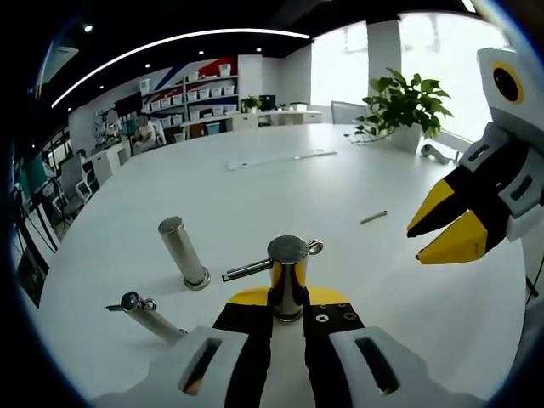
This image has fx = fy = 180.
1. distance from the metal pin at <287, 269> to point <329, 286>?
The 3D distance between the metal pin at <287, 269> and point <329, 286> comes to 7.7 centimeters.
2. How far would I have to move to get from point <356, 205> to point <345, 198> in a straight line?
A straight line from point <356, 205> to point <345, 198> would be 2.2 centimeters long.
3. How much further from the lens than point <329, 286> is point <265, 59>?
Point <265, 59> is more remote from the camera than point <329, 286> by 386.1 centimeters.
4. Estimate the camera's range to the metal pin at <287, 269>.
From the lens, the metal pin at <287, 269> is about 8.2 centimeters away.
5. What is the true 3D distance from point <149, 138> to point <293, 144>?
Taking depth into account, point <149, 138> and point <293, 144> are 379.6 centimeters apart.
6. Distance from camera to point <340, 138>: does it exceed 40 centimeters? Write 1 for yes and 0 for no.
1
7. What's the additional depth of point <149, 138> compared with point <356, 205>?
Seen from the camera, point <149, 138> lies further off than point <356, 205> by about 251.2 centimeters.
